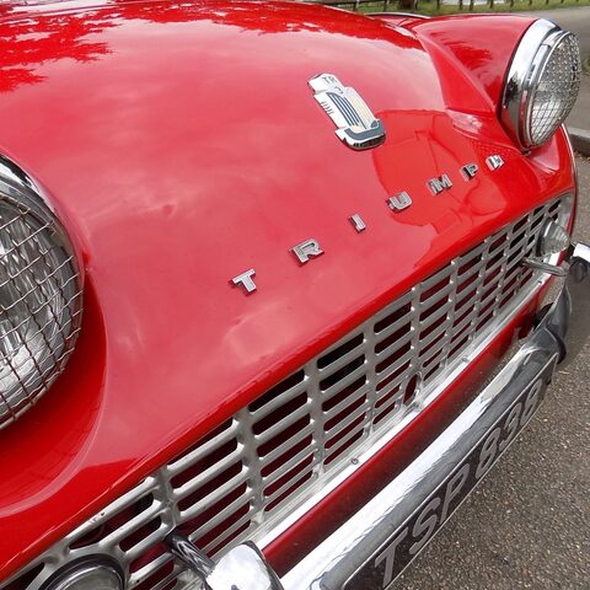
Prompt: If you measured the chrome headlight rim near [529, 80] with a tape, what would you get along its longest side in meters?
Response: 0.18

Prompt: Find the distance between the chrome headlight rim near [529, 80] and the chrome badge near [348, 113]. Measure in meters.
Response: 0.31

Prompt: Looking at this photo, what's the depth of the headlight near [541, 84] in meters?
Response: 1.33

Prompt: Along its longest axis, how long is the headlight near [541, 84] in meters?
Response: 0.18

